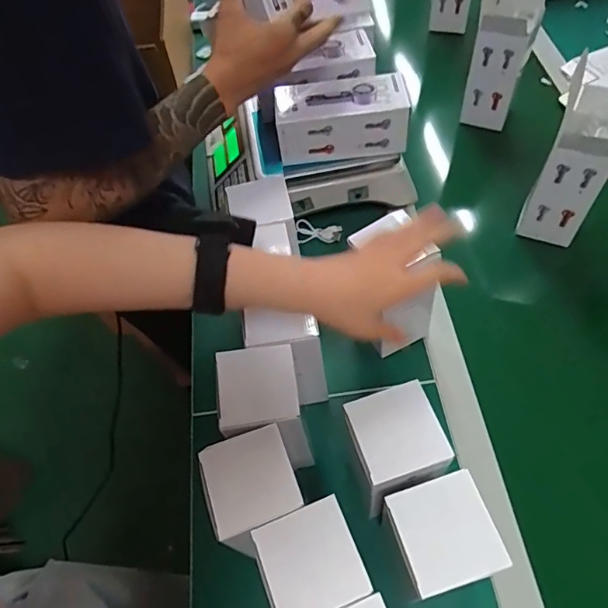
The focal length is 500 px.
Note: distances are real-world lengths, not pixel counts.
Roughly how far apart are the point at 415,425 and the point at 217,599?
28.2 cm

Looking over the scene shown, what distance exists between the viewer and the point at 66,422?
1575 millimetres

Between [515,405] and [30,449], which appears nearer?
[515,405]

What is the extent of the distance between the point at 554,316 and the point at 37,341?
140.6 cm

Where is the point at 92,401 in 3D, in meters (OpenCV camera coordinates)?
(-0.670, 0.306, 1.593)

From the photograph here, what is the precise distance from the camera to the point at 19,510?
3.631 ft

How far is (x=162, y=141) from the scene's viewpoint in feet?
1.516

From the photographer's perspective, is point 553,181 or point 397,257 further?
point 553,181

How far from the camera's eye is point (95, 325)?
1539 mm

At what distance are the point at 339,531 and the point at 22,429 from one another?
4.811ft

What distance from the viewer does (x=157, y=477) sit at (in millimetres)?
1132

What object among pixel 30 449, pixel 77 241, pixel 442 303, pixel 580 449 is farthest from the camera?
pixel 30 449

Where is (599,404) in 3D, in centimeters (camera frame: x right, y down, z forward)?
(41.2, 14.1, 70.8)

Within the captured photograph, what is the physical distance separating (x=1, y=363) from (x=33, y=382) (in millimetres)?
104

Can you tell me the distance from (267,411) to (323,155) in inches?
14.14

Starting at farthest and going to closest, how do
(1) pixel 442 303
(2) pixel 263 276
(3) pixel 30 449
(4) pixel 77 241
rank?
1. (3) pixel 30 449
2. (1) pixel 442 303
3. (2) pixel 263 276
4. (4) pixel 77 241

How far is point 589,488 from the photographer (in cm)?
69.4

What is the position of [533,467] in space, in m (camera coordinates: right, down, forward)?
(0.332, 0.237, 0.736)

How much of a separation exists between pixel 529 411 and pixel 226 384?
0.513m

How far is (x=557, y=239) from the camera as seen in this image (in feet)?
2.284

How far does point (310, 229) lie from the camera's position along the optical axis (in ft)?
2.430

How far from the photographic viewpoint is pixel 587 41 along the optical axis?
0.911 meters
